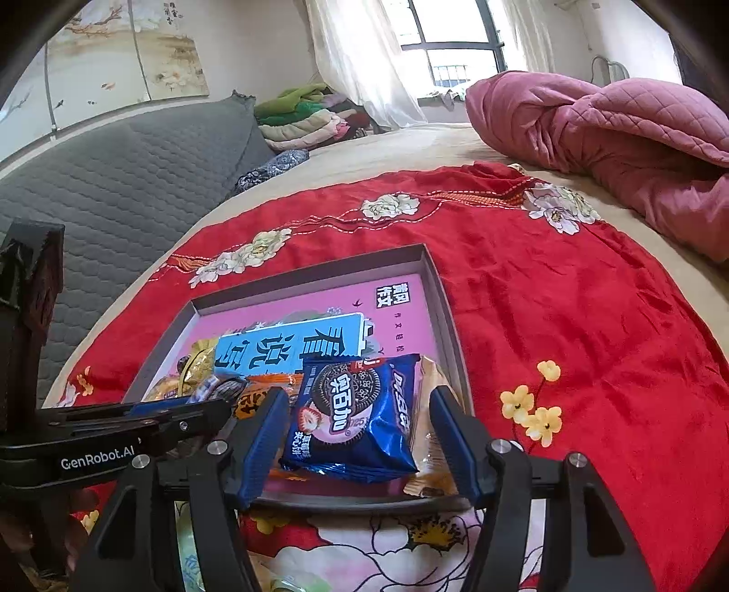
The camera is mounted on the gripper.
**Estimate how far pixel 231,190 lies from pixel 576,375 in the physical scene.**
54.6 inches

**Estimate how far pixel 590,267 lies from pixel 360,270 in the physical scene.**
9.9 inches

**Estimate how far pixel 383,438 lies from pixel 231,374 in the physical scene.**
5.0 inches

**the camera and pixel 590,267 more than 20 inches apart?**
no

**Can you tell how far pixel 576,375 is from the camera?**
5.8 inches

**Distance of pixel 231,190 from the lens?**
43.9 inches

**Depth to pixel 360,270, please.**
11.3 inches

